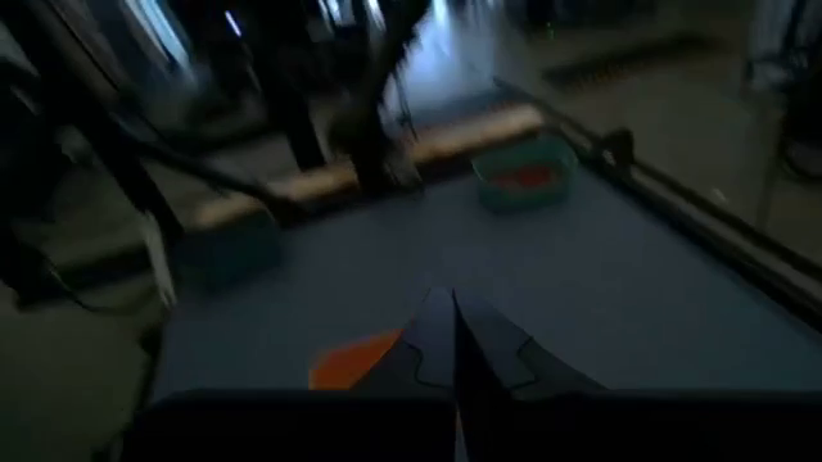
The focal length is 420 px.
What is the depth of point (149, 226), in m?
0.660
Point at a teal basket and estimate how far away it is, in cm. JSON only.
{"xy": [546, 152], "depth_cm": 72.7}
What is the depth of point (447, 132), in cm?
90.9
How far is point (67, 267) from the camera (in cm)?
73.7
